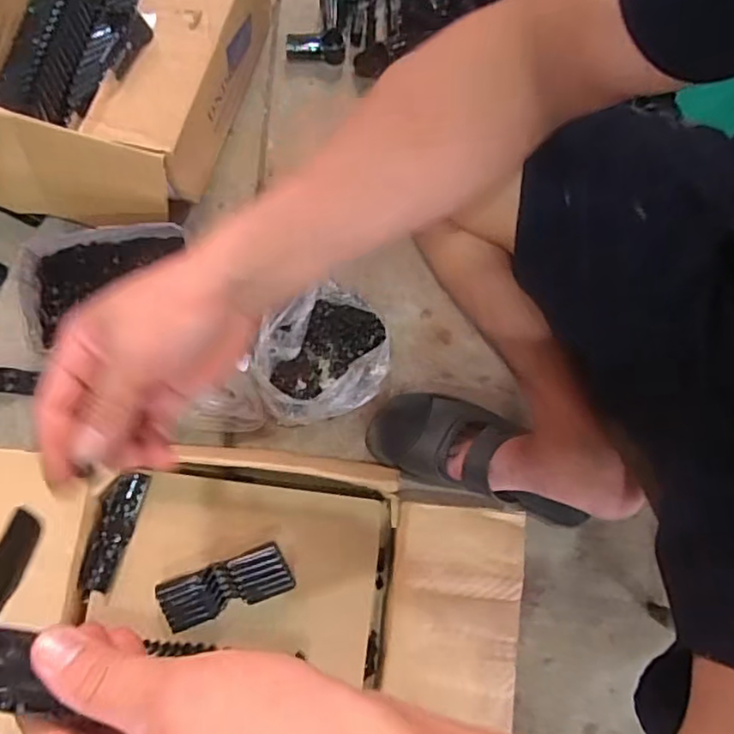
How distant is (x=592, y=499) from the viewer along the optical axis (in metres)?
0.647

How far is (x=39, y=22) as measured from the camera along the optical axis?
2.557 feet

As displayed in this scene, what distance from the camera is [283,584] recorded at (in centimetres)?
64.7

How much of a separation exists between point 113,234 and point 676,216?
1.977ft

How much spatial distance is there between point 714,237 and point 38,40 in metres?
0.802

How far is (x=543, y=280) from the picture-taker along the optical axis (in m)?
0.540

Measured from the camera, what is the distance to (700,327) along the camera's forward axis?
496 mm

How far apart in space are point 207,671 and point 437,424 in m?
0.516

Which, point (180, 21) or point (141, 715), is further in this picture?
point (180, 21)

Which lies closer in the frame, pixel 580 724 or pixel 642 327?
pixel 642 327

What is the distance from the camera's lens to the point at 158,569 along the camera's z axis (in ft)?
2.180

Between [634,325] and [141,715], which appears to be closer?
[141,715]

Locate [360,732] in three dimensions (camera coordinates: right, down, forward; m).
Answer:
(-0.002, 0.135, 0.231)

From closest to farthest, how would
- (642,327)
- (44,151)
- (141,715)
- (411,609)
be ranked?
(141,715) < (642,327) < (411,609) < (44,151)

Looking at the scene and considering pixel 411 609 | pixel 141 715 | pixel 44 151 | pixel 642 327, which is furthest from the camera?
pixel 44 151

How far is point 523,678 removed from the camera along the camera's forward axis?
0.716 metres

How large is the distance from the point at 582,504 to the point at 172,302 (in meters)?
0.498

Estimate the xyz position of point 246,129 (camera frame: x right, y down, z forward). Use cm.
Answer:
(-15.9, -31.3, 82.6)

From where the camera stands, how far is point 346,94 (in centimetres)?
84.7

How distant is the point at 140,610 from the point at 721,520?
55.4 cm

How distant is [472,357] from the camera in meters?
0.797

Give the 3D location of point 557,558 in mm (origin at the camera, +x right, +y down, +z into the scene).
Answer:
(232, 233, 760)

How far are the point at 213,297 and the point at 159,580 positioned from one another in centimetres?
43.5
